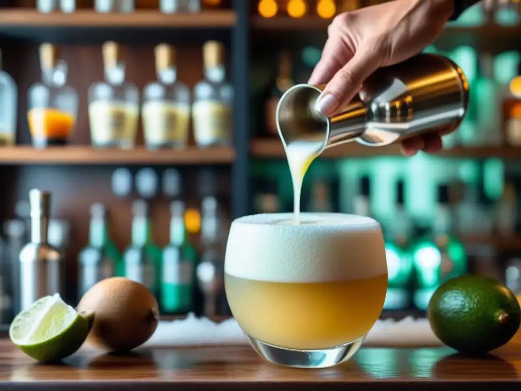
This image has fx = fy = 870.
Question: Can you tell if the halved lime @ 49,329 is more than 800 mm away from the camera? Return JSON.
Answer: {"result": false}

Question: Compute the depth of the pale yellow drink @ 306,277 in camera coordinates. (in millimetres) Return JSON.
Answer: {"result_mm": 546}

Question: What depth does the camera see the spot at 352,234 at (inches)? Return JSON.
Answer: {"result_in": 21.7}

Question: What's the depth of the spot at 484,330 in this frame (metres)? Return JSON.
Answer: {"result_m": 0.575}

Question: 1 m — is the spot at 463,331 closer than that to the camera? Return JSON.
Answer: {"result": true}

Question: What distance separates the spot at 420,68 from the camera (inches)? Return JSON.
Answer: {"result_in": 26.1}

